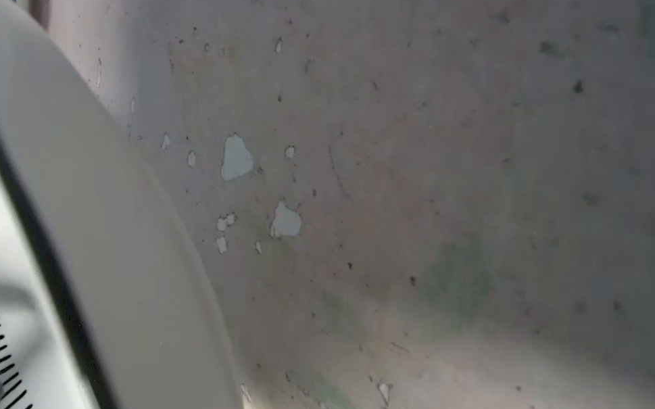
Out of the spot at pixel (610, 268) and the spot at pixel (104, 40), which one is the farther away?

spot at pixel (104, 40)

Give the depth of the spot at pixel (543, 260) relative to the camera. Report lengths in inches. A rough figure will do.

5

How much distance separates the camera from the spot at pixel (604, 18), in inches? A rough figure will do.

4

Which is closer: the spot at pixel (528, 276), the spot at pixel (289, 372)?

spot at pixel (528, 276)

Tell me the distance between the spot at pixel (604, 18) and the spot at pixel (528, 276). Report lengths in inches. A rough figure will do.

2

What's the camera depth reading for the spot at pixel (587, 228), in inches? A rough figure will do.

5

